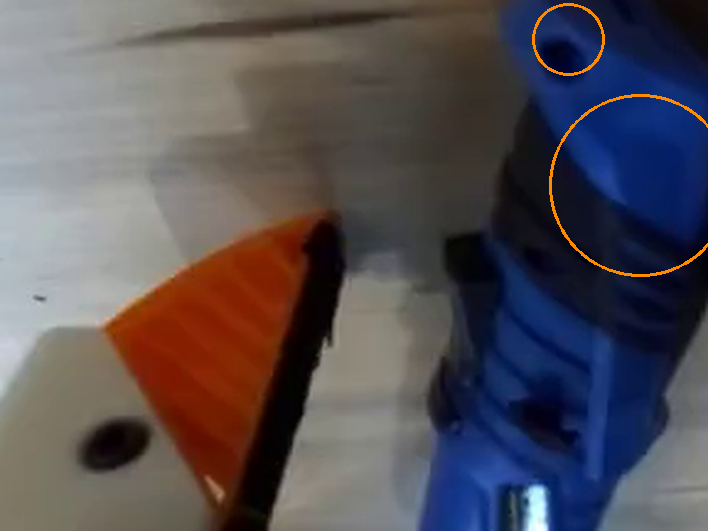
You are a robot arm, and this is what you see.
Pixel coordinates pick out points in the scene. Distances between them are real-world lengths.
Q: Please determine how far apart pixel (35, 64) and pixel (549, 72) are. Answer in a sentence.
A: It comes to 104 millimetres.
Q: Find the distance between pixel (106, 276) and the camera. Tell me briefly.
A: About 232 millimetres.
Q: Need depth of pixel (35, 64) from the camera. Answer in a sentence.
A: Its depth is about 194 millimetres.
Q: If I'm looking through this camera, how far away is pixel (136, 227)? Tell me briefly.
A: Close to 221 millimetres.
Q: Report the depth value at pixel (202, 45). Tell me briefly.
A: 187 millimetres.
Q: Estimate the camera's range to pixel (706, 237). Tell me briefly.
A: Close to 168 millimetres.
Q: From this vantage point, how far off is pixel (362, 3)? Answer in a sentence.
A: It's 178 millimetres away.
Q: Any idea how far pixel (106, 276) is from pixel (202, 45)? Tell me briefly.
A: Roughly 71 millimetres in a straight line.
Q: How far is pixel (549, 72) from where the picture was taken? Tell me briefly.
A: Looks like 174 millimetres.
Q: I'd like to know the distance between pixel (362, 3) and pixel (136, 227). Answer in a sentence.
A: It's about 79 millimetres.
